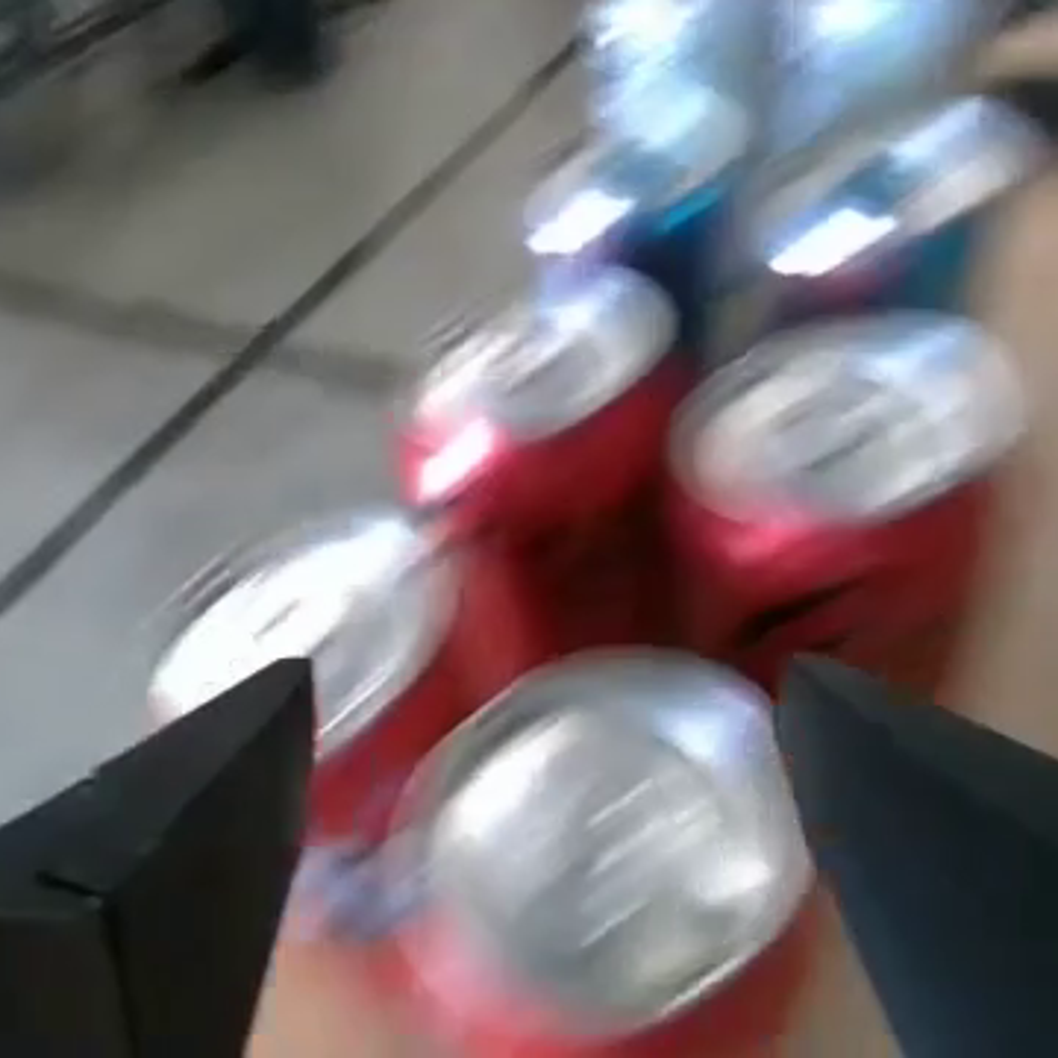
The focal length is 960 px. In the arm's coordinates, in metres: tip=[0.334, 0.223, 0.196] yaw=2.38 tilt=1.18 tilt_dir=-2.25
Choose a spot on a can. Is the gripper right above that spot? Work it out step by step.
Can: pixel (612, 824)
Spot straight below the gripper: (591, 847)
Error right in the image ≈ 0.004 m
Error up in the image ≈ 0.003 m
Image right, in the arm's axes = (cos(yaw), sin(yaw)) = (cos(2.38), sin(2.38)) = (-0.724, 0.690)
Image up, in the arm's axes = (-sin(yaw), cos(yaw)) = (-0.690, -0.724)
Move = error right · image right + error up · image up = 0.004 · (-0.724, 0.690) + 0.003 · (-0.690, -0.724) = (-0.005, 0.001) m
Target = tip + move = (0.334, 0.223) + (-0.005, 0.001) = (0.329, 0.224) m
Length of the move = √((-0.005)² + 0.001²) = 0.005 m
Lined up (within 0.02 m)? 0.005 < 0.02, so yes
